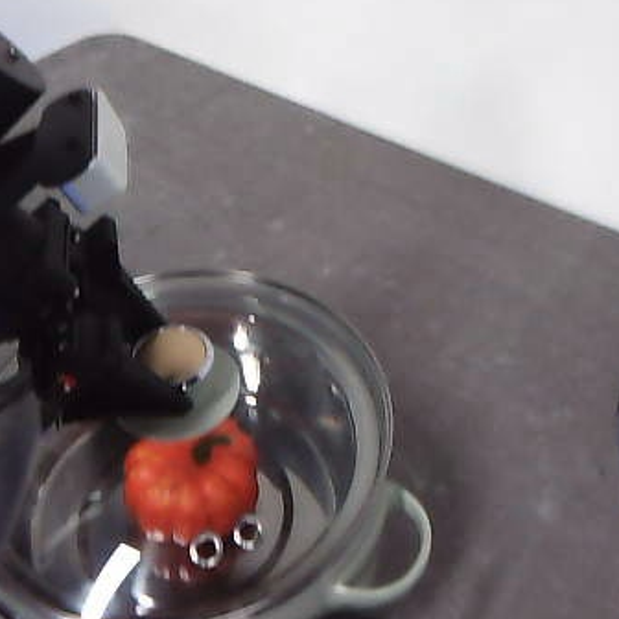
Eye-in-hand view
<question>In this image, how far are the gripper's fingertips from the pumpkin located at 192,481, in cm?</question>
<answer>38</answer>
